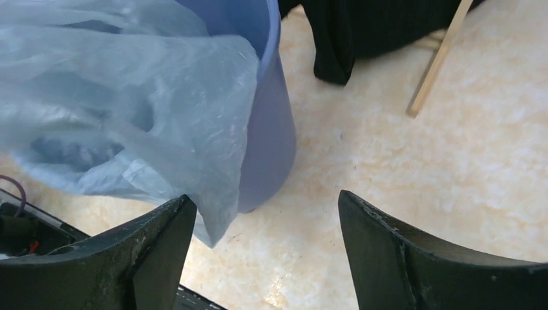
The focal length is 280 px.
The black garment located at 362,28 lies ahead of the gripper tips, along the gripper axis, by 28 centimetres.
The distance separating the bag located at 128,88 from the fingertips is 10 centimetres.
In the photo, the black garment located at 362,28 is found to the right of the gripper.
